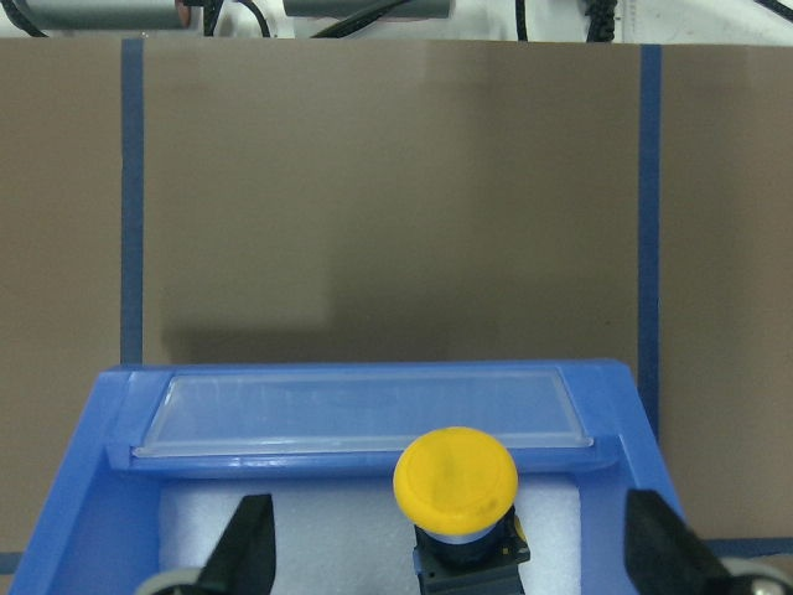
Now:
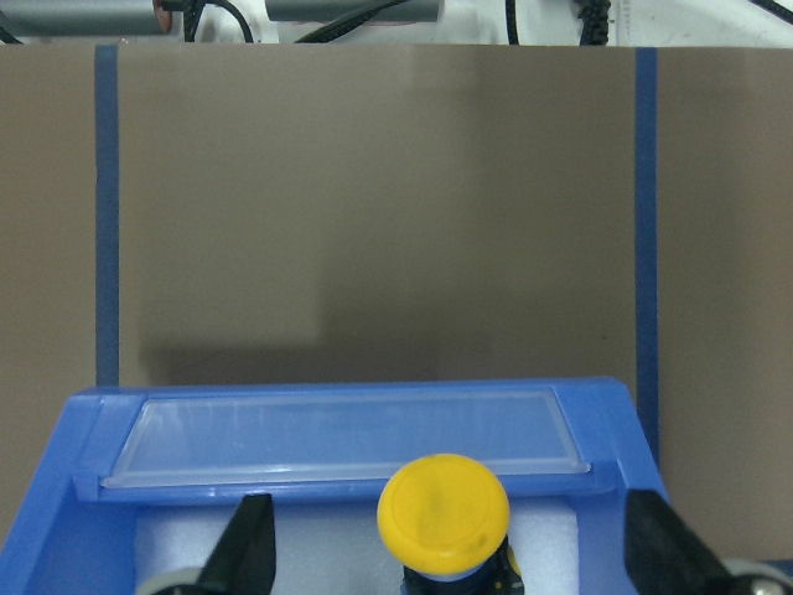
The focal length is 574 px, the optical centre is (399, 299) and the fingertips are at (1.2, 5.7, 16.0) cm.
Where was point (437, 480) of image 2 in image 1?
[449, 450]
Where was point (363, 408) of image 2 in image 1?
[378, 385]
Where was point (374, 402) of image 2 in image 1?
[389, 380]
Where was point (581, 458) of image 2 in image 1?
[585, 433]
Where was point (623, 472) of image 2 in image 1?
[625, 447]
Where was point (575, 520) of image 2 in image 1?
[578, 495]
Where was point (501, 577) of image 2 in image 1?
[508, 544]
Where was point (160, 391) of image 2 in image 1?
[185, 368]
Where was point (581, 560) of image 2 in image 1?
[583, 533]
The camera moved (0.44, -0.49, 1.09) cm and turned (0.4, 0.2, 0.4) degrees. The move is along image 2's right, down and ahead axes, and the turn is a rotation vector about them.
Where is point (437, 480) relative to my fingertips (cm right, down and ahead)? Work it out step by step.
Same point in image 1: (449, 450)
Lens distortion: small
Without the rotation = (449, 450) rotated by (-0.4, -0.2, -0.4) degrees = (448, 454)
Disparity in y = 454 - 480 = -26 px
Pixels from centre = 454 - 299 = 155 px
Depth = (focal length × move down - pixels from centre × move ahead) / disparity = (574 × (-0.49) - 155 × 1.09) / (-26) = (-281.26 - 168.95) / (-26) = -450.21 / (-26) = 17.3 cm
Right of the camera = (x - centre x) × depth / focal length = (437 - 399) × 17.3 / 574 = 1.1 cm
Down from the camera = (y - centre y) × depth / focal length = (480 - 299) × 17.3 / 574 = 5.5 cm
From the fingertips = (right, down, depth) - fingertips = (1.1, 5.5, 17.3) - (1.2, 5.7, 16.0) = (-0.1, -0.2, 1.3) cm
Would the fingertips close on that exact spot? maybe
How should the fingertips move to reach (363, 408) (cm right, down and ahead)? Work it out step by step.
Same point in image 1: (378, 385)
Lens distortion: small
Without the rotation = (378, 385) rotated by (-0.4, -0.2, -0.4) degrees = (377, 389)
Disparity in y = 389 - 408 = -19 px
Pixels from centre = 389 - 299 = 90 px
Depth = (focal length × move down - pixels from centre × move ahead) / disparity = (574 × (-0.49) - 90 × 1.09) / (-19) = (-281.26 - 98.1) / (-19) = -379.36 / (-19) = 20.0 cm
Right of the camera = (x - centre x) × depth / focal length = (363 - 399) × 20.0 / 574 = -1.3 cm
Down from the camera = (y - centre y) × depth / focal length = (408 - 299) × 20.0 / 574 = 3.8 cm
From the fingertips = (right, down, depth) - fingertips = (-1.3, 3.8, 20.0) - (1.2, 5.7, 16.0) = (-2.5, -1.9, 4.0) cm
Would the fingertips close on that exact spot? no
